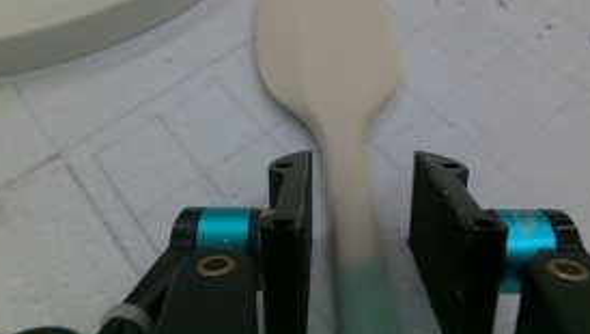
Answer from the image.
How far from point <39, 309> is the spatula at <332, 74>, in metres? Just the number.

0.096

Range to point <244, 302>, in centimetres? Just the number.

6.2

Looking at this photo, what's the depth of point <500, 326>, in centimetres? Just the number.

8.6

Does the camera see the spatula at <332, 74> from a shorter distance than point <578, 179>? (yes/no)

No.

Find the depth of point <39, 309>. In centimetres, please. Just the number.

10.8

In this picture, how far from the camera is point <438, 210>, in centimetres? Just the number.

8.1

